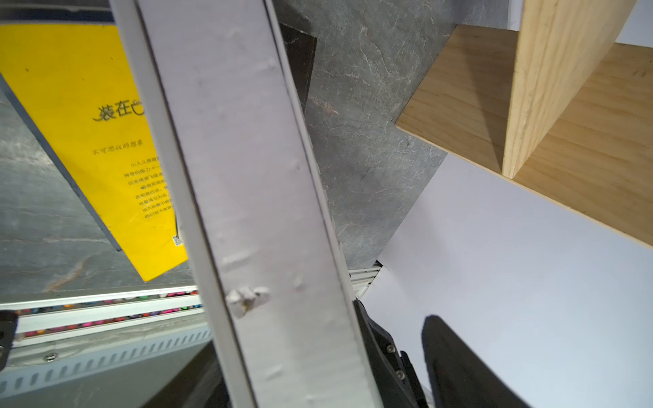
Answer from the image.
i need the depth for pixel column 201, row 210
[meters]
0.066 m
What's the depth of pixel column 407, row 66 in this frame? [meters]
0.390 m
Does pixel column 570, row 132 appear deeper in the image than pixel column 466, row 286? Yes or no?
No
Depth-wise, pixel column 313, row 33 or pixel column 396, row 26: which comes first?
Pixel column 313, row 33
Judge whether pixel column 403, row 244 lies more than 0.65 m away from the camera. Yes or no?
Yes
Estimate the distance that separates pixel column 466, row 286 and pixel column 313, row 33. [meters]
0.747 m
